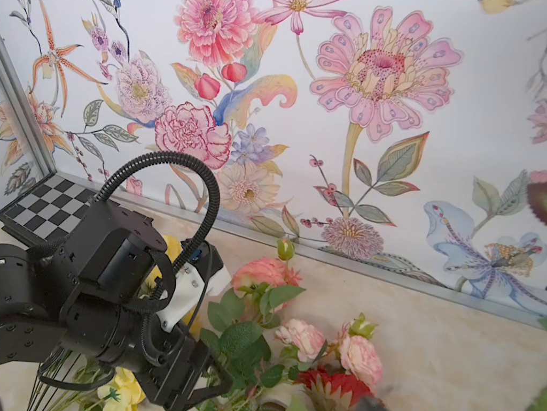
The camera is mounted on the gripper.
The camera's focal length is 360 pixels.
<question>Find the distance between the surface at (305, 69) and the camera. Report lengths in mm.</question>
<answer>499 mm.</answer>
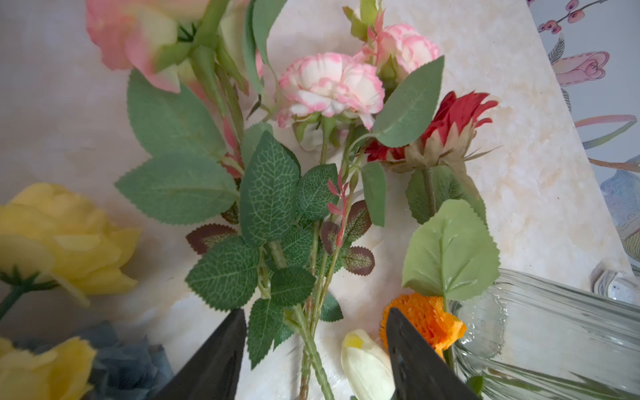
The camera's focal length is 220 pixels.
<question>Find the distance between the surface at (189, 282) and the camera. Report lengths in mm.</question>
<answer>77 mm.</answer>
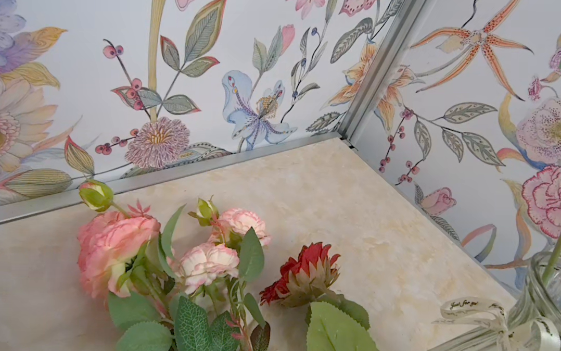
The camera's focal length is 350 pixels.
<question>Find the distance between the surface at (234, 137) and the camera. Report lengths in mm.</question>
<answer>578 mm.</answer>
